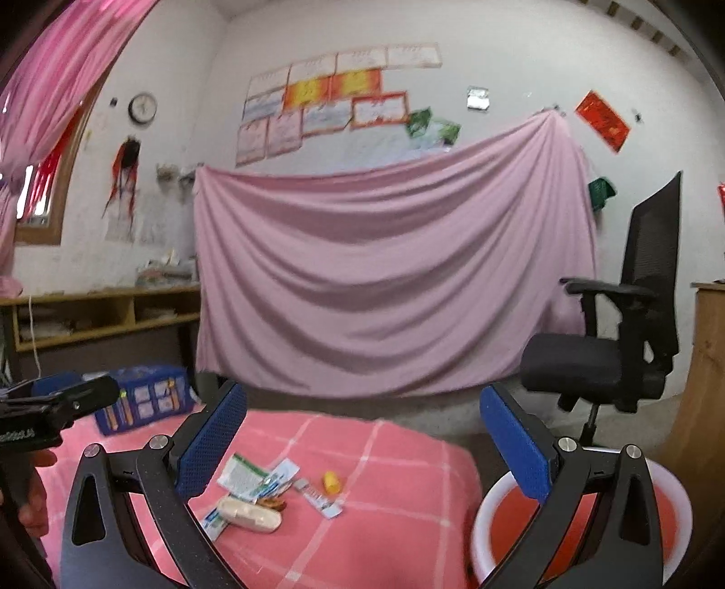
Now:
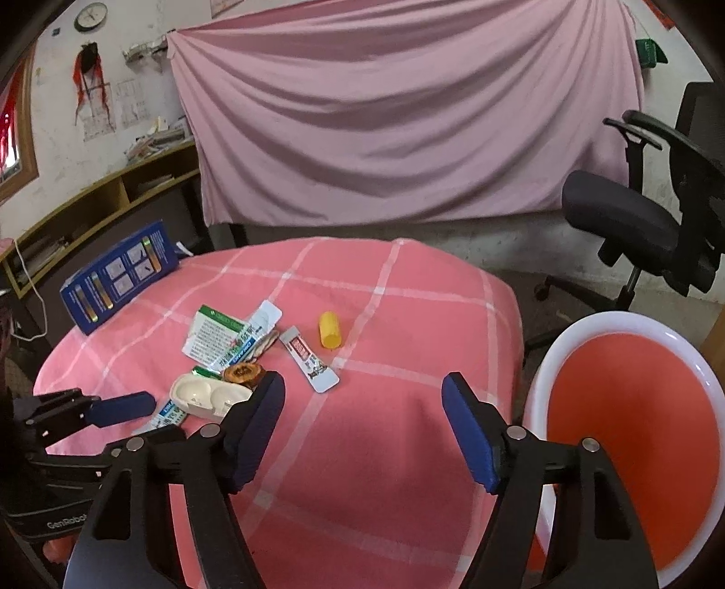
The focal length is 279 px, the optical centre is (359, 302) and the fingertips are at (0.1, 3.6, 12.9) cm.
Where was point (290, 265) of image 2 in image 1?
[295, 434]
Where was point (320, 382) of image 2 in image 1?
[327, 512]
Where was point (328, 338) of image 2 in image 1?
[330, 487]
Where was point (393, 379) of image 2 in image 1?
[377, 513]
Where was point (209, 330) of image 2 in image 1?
[239, 471]
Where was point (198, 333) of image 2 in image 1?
[231, 472]
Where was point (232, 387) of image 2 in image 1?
[264, 510]
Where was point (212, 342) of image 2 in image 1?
[242, 479]
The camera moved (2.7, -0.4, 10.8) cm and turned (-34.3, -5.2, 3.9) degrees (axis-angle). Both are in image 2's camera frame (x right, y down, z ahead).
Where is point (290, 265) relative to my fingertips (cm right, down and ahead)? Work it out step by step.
In image 1: (295, 434)
Lens distortion: too large to triangulate
Depth ≈ 31.3 cm
Right of the camera ≈ -8.0 cm
Down from the camera ≈ -4.3 cm
Offset = (right, down, depth) - fingertips = (-8.0, -4.3, 31.3) - (0.1, 3.6, 12.9) = (-8.1, -7.9, 18.4) cm
Between the fingers? no
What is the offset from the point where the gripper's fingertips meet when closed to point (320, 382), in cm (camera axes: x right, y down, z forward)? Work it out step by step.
In image 1: (327, 512)
Lens distortion: too large to triangulate
Depth ≈ 16.9 cm
Right of the camera ≈ -2.5 cm
Down from the camera ≈ 5.0 cm
Offset = (right, down, depth) - fingertips = (-2.5, 5.0, 16.9) - (0.1, 3.6, 12.9) = (-2.6, 1.4, 4.0) cm
Between the fingers? no
